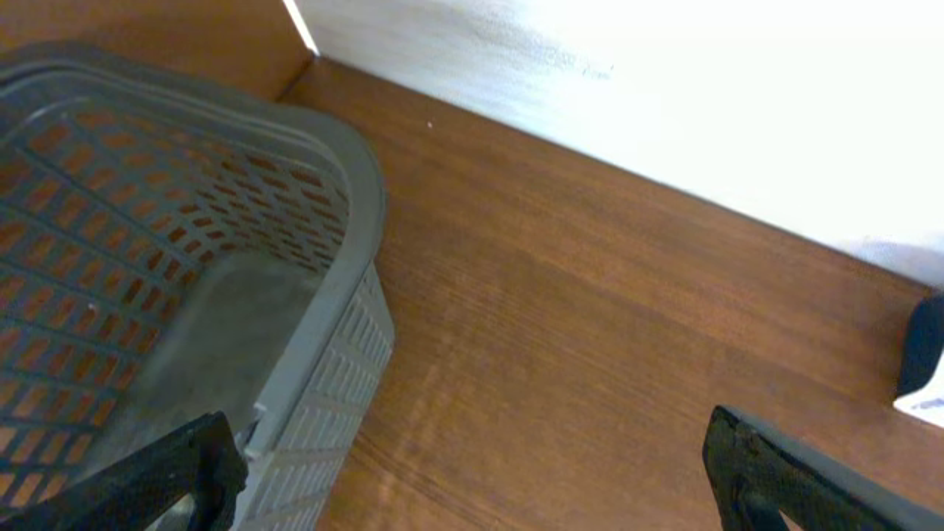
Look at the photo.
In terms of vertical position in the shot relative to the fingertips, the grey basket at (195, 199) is further up.
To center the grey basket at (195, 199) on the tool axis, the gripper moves 25.9 cm left and 6.6 cm down.
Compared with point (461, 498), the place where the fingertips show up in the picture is higher.
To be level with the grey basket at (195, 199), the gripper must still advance 35.2 cm.
